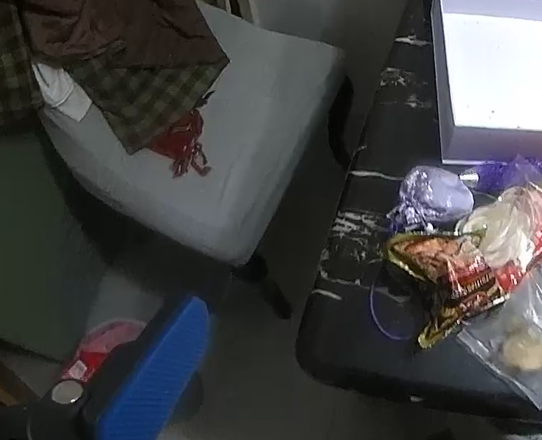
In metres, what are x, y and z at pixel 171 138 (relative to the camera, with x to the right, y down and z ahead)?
(-0.188, -0.145, 0.819)

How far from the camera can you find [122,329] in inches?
34.88

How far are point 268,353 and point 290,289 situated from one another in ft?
0.56

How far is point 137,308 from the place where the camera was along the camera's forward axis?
118.3 centimetres

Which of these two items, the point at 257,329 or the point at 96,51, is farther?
the point at 257,329

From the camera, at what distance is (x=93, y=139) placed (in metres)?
0.79

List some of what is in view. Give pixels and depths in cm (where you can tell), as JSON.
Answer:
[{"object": "dark snack packet", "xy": [451, 278], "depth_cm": 30.0}, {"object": "clear zip bag", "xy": [521, 348]}, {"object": "purple pouch", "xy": [435, 191], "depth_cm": 34.7}]

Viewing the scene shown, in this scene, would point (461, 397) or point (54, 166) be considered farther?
point (54, 166)

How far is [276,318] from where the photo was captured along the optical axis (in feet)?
3.68

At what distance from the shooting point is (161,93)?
842 mm

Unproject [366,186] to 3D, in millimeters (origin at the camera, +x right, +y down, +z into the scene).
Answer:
(86, -30, 404)

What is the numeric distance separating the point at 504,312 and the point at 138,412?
0.989 ft

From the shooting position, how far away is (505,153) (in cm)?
37.0

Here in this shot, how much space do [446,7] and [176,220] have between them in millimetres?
535

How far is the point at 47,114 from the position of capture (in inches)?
29.13

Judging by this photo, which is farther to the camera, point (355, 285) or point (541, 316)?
point (355, 285)

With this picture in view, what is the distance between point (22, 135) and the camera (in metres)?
0.79

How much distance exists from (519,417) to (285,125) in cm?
62.8
